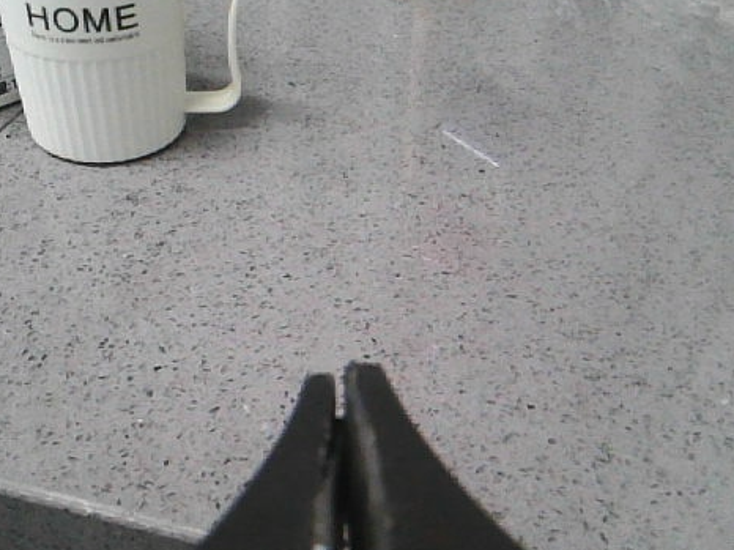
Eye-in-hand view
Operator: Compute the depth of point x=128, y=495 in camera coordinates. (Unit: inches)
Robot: Maybe 9.2 inches.
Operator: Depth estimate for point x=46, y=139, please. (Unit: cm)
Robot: About 35.1 centimetres.
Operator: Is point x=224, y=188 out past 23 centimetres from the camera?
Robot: yes
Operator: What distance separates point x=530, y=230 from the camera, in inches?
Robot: Close to 13.8 inches.
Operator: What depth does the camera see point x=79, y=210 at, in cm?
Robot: 33.0 centimetres or so.
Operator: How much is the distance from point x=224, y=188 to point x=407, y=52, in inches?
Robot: 7.2 inches
